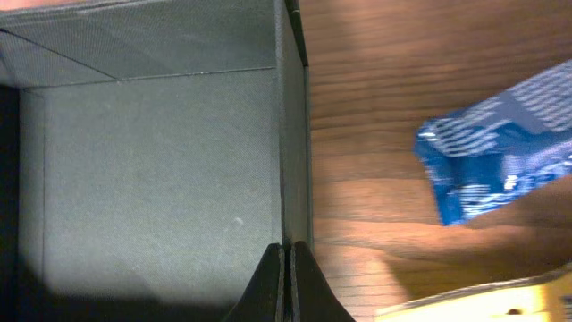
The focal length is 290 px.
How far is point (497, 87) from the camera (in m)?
0.159
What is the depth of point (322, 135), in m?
0.171
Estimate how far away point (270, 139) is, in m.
0.169
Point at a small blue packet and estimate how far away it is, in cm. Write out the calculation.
Location: (493, 148)
Endpoints: (489, 99), (528, 191)
Size in the image = √((528 - 489)² + (191 - 99)²) = 100 px
Actual size ≈ 4.5 cm
Depth = focal length × actual size / size in the image = 290 × 4.5 / 100 = 13.1 cm
